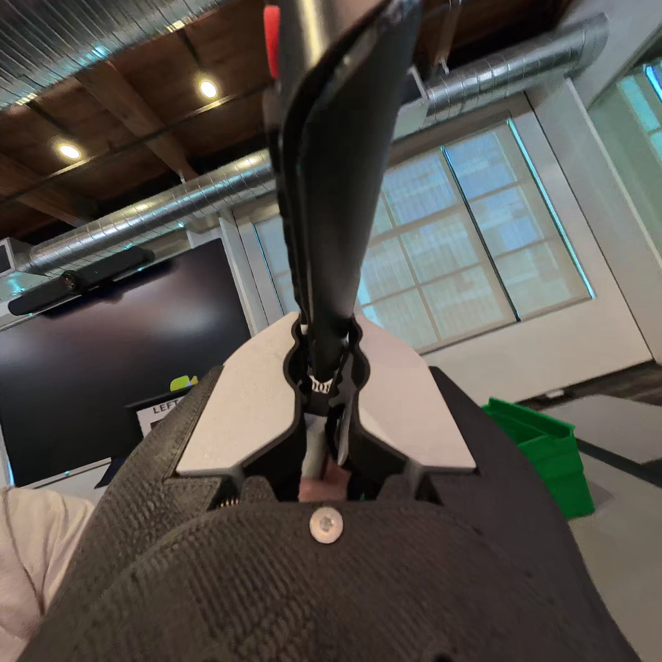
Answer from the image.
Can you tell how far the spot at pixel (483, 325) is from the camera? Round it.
roughly 2.8 metres

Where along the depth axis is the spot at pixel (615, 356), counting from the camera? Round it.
roughly 2.6 metres

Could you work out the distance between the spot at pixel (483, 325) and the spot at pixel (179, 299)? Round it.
roughly 2.7 metres

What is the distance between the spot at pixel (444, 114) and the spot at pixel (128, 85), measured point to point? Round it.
roughly 2.5 metres

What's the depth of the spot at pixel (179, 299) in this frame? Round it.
roughly 1.6 metres

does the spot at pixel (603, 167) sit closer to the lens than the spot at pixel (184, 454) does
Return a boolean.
false

